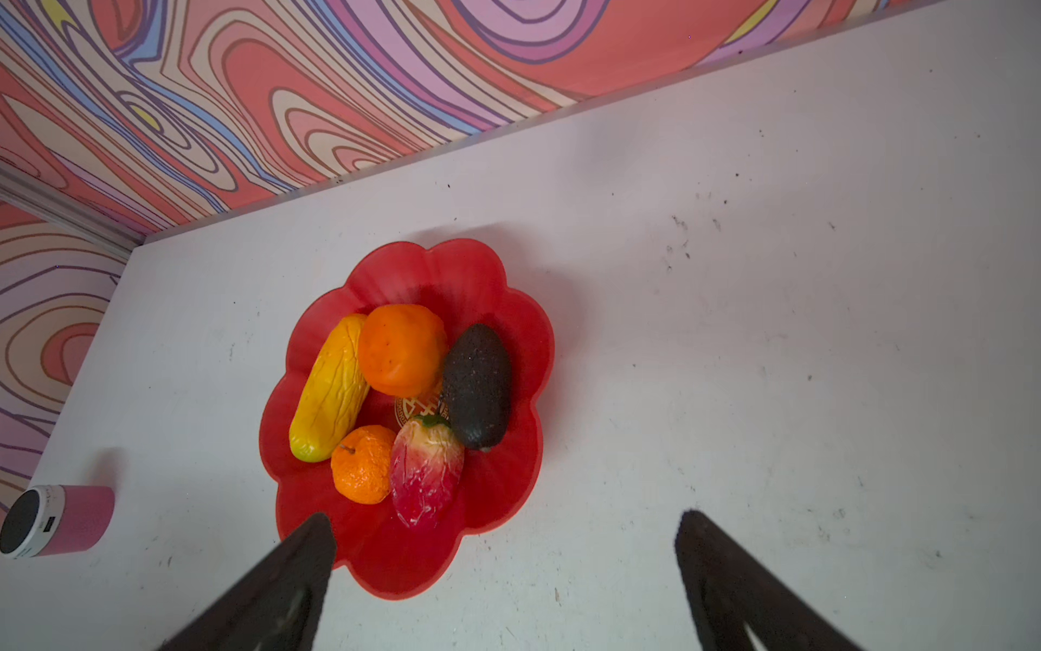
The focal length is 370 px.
Prompt: Which one would leave less free room on a small plate if set down on it, the red scalloped fruit bowl @ (453,276) or the dark oval fruit @ (479,374)?
Response: the red scalloped fruit bowl

Prompt: Standing equally far from each, which of the red scalloped fruit bowl @ (453,276) or the dark oval fruit @ (479,374) would call for the longer focal length to fill the shot?
Response: the dark oval fruit

Prompt: Which way should a virtual pan shift the view, right or left, so that the smaller orange @ (359,462) drifts toward the centre?
Response: left

